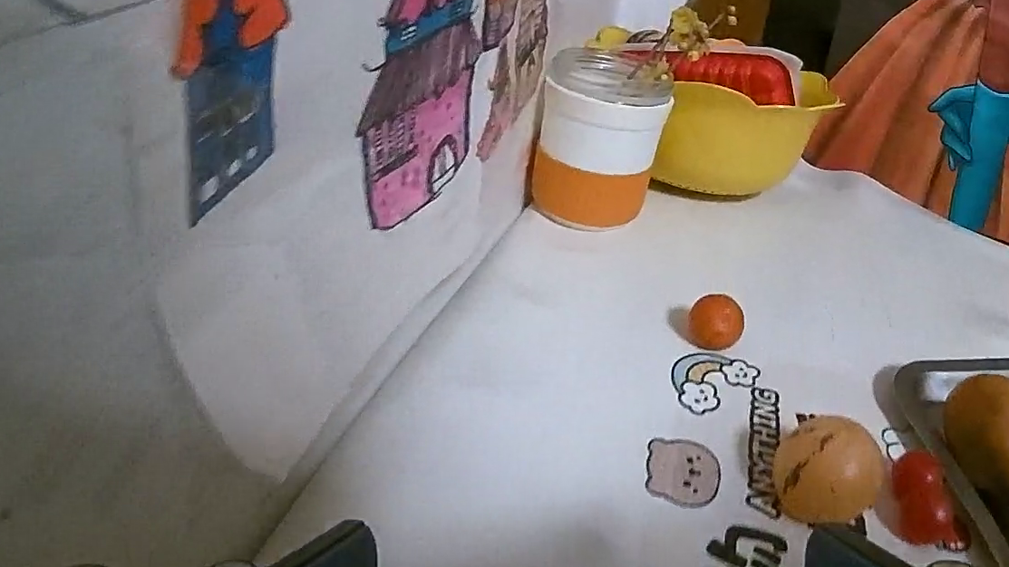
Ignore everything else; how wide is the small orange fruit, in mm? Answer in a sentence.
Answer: It measures about 31 millimeters.
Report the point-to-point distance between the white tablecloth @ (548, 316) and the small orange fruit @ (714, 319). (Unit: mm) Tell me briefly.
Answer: 87 millimeters or so.
